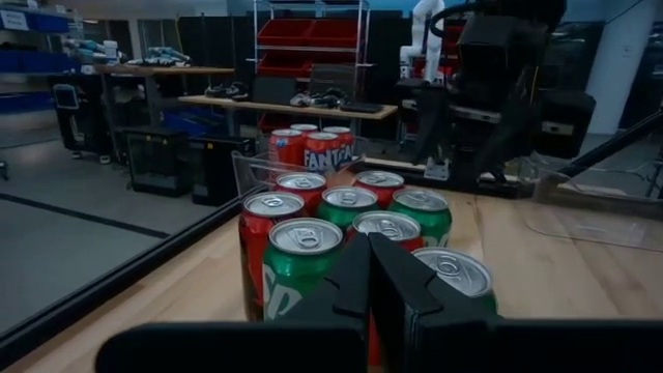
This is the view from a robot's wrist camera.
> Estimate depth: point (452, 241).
51 cm
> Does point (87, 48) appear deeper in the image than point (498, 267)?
yep
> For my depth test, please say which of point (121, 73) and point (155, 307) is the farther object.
point (121, 73)
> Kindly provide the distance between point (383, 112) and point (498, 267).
244 cm
